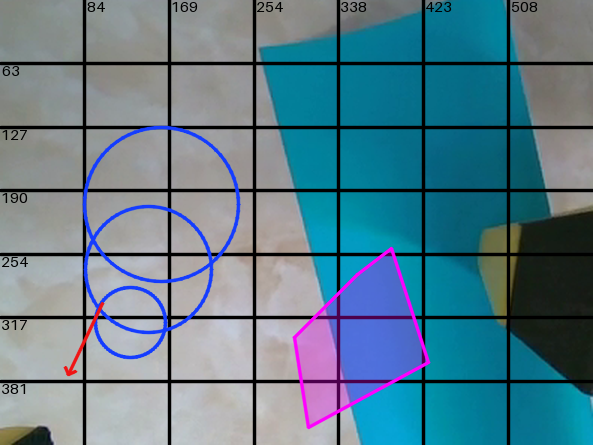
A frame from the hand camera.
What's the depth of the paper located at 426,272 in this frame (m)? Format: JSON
{"result_m": 0.239}
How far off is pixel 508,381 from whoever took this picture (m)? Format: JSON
{"result_m": 0.227}
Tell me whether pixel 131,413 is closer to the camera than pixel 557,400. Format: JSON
{"result": true}
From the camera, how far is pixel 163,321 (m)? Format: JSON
{"result_m": 0.195}
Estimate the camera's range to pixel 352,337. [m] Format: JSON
{"result_m": 0.237}
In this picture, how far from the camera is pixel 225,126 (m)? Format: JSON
{"result_m": 0.213}
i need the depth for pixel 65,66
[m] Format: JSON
{"result_m": 0.184}
